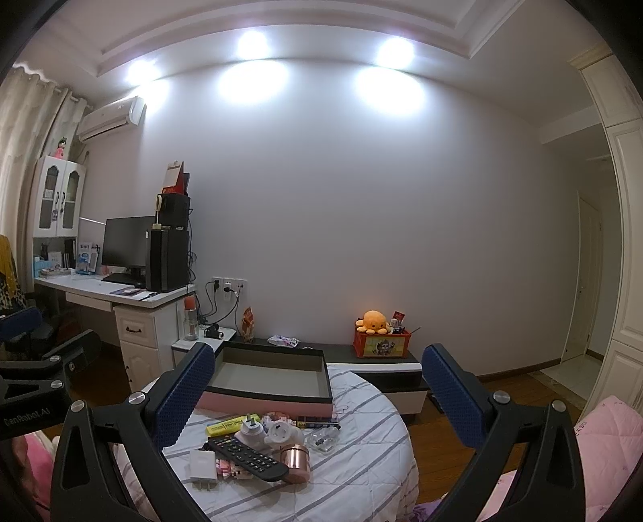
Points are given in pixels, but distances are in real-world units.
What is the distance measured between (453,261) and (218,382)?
166.5cm

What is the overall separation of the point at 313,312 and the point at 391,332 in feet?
1.706

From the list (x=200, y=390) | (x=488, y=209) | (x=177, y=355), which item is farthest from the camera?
(x=488, y=209)

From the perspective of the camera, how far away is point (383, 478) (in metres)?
0.271

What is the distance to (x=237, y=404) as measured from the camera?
0.411 meters

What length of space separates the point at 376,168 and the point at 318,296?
0.936m

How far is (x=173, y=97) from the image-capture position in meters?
1.402

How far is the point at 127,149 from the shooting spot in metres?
1.437

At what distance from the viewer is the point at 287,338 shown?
62.44 inches

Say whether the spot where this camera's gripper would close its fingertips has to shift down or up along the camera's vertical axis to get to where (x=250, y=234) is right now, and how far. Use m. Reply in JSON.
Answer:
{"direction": "up", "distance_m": 0.299}

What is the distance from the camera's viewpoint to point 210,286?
1558mm

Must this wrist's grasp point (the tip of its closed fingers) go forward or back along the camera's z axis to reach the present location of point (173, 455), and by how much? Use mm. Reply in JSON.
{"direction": "forward", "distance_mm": 134}

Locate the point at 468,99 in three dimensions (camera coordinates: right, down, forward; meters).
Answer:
(1.334, -1.546, 1.452)

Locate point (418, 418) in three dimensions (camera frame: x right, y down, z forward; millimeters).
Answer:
(664, 934, 1321)

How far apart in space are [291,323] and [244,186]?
0.957 metres

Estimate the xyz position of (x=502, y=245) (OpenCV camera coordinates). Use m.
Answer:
(1.504, -0.241, 1.589)

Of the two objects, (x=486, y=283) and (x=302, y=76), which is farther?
(x=486, y=283)

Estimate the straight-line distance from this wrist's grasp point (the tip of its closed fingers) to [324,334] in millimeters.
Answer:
1536

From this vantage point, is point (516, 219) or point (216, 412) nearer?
point (216, 412)

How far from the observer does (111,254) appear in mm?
1349

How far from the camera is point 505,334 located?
5.481 ft

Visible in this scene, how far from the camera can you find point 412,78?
1434 mm

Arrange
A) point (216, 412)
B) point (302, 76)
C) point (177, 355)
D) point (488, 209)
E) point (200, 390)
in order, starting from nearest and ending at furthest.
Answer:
point (200, 390), point (216, 412), point (177, 355), point (302, 76), point (488, 209)

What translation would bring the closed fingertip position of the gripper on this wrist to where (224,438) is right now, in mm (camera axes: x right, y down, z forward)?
(-149, 227, 188)

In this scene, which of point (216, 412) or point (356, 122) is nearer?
point (216, 412)

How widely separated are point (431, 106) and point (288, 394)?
2098 millimetres

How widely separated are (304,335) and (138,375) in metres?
1.112
